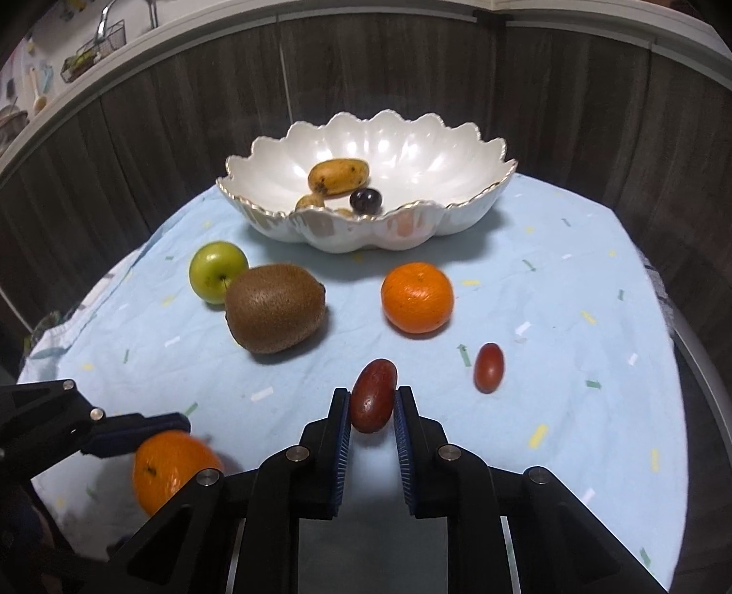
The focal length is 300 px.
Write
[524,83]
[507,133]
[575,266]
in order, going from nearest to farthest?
[575,266]
[524,83]
[507,133]

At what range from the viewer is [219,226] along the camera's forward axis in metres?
0.30

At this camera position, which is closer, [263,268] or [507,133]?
[263,268]

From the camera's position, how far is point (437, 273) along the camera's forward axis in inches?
6.89

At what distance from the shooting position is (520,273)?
216 mm

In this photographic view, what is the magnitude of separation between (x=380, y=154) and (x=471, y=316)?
0.27 metres

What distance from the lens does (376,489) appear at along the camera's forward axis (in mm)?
119

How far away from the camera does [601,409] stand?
128 millimetres

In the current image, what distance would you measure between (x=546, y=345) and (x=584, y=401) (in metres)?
0.04

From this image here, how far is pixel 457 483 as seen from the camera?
6.4 cm

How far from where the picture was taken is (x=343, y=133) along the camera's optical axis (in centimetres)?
35.7

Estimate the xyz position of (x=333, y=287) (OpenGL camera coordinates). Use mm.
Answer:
(-24, 7, -219)

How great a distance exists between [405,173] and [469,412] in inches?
11.50

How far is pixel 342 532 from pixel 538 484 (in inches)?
3.70

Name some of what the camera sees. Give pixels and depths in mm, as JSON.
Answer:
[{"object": "red date", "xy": [373, 395], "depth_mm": 111}]

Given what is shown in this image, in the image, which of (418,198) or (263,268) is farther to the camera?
(418,198)

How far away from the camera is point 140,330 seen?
199mm

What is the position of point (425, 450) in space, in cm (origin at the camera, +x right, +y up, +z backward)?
(1.7, -4.5, -7.8)
